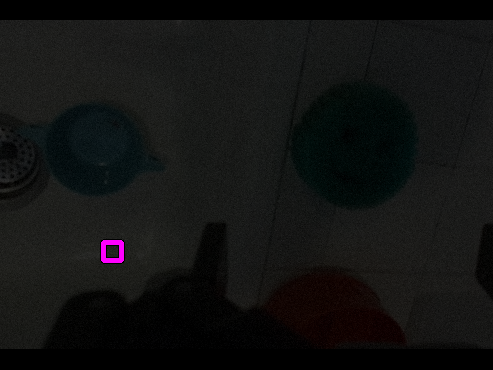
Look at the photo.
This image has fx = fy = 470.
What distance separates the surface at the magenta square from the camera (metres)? 0.578 m
